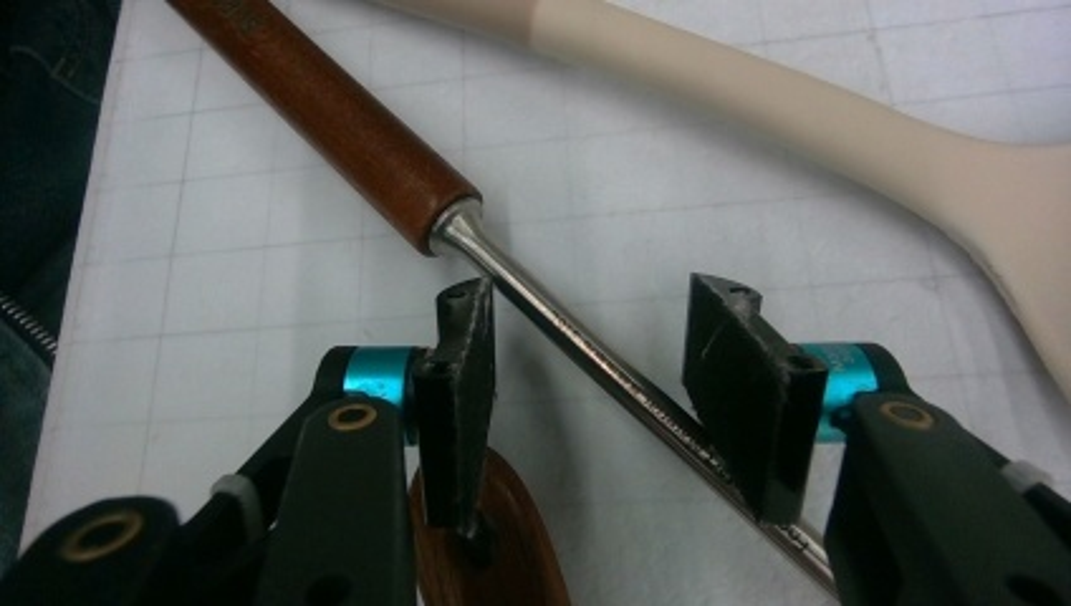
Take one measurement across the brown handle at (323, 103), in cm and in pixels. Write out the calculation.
True size ≈ 1.6 cm
Endpoints: (298, 129), (349, 77)
Apparent size = sqrt((349 - 298)^2 + (129 - 77)^2) = 73 px
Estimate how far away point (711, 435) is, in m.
0.08
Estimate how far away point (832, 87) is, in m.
0.11
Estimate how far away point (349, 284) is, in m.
0.12
